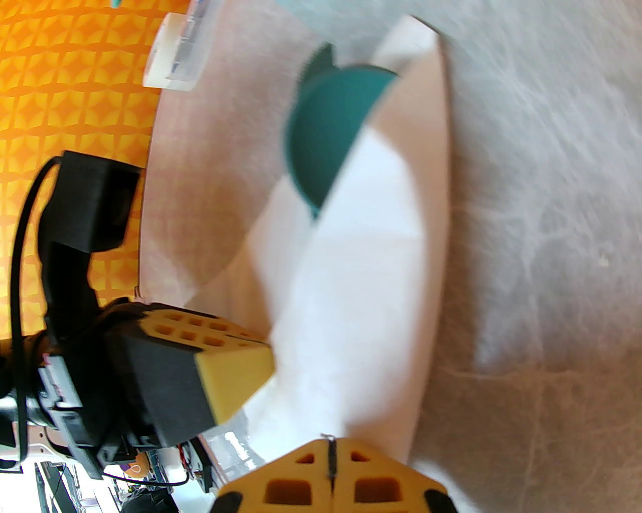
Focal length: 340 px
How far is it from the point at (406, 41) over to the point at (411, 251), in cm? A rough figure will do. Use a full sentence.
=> Measured point to point, the point at (406, 41) and the point at (411, 251) are 7cm apart.
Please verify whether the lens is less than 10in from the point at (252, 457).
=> Yes.
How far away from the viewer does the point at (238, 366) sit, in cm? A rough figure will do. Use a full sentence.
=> The distance between the lens and the point at (238, 366) is 13cm.
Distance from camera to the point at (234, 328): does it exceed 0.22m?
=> No.
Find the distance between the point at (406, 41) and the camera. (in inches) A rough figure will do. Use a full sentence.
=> Measured from the camera, the point at (406, 41) is 3in away.
